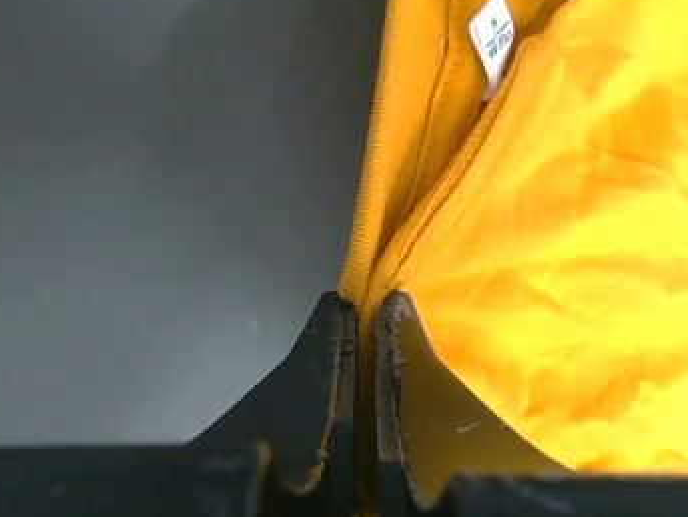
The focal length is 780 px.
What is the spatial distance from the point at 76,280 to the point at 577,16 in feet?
0.431

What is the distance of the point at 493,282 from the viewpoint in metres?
0.180

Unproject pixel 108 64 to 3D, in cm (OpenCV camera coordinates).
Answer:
(-5.2, -4.3, 17.2)

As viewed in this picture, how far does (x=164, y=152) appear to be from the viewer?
0.184 m

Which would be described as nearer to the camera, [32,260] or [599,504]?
[599,504]

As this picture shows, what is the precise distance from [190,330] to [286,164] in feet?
0.163

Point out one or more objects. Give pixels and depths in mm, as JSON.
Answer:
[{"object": "white label", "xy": [491, 42], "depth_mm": 163}]

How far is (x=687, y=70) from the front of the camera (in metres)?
0.184

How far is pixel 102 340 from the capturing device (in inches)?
7.72

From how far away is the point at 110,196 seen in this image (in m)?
0.183

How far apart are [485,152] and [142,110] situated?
7.9 cm

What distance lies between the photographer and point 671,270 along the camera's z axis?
199 mm

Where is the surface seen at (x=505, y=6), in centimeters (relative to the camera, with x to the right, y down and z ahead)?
(3.5, -5.5, 16.5)

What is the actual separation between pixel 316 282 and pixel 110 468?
0.176m

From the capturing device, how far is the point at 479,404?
9.2cm

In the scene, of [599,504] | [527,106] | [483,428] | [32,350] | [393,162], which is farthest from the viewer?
[32,350]

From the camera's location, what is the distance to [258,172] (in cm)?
19.4
